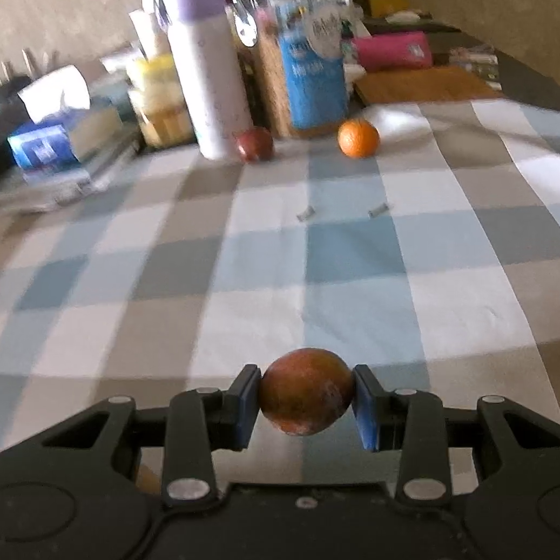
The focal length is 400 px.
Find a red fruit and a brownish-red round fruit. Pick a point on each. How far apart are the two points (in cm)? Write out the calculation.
Red fruit: pixel (255, 144), depth ≈ 37.6 cm
Brownish-red round fruit: pixel (309, 388), depth ≈ 12.1 cm
Offset across the image ≈ 17.0 cm
Depth offset = 37.6 - 12.1 = 25.5 cm
Total distance = √(offset across the image² + depth offset²) = √(17.0² + 25.5²) = 30.6 cm
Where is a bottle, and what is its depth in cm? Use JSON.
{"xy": [195, 7], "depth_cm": 31.5}
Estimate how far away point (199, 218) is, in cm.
33.6
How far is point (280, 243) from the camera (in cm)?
29.2
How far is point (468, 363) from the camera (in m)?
0.197
